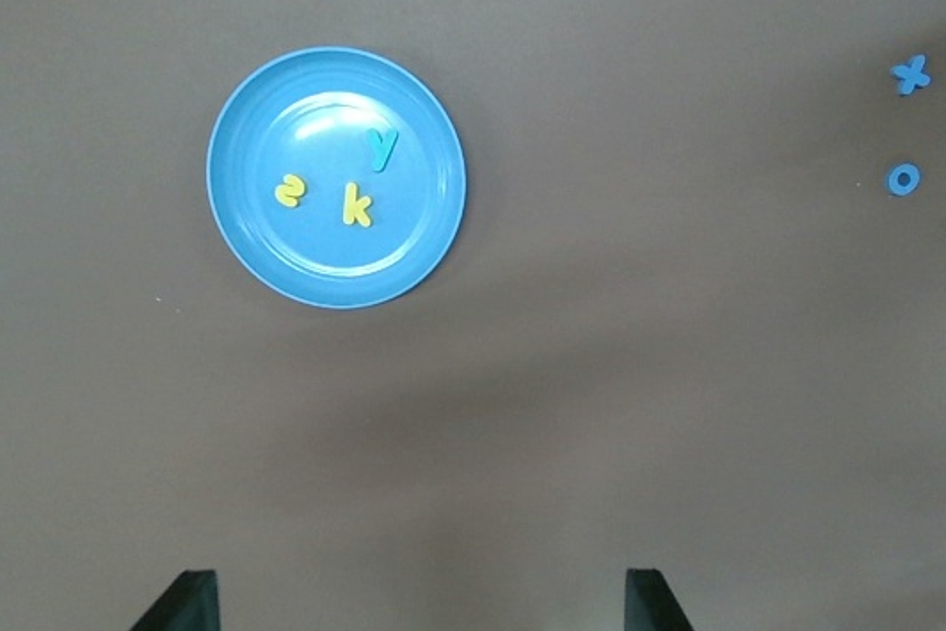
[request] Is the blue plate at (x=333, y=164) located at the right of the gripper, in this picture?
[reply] no
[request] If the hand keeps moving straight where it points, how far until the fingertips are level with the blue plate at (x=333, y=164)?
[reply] About 390 millimeters.
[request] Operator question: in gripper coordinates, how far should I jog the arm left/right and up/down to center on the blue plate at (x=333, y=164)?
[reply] 96 millimeters to the left; 154 millimeters up.
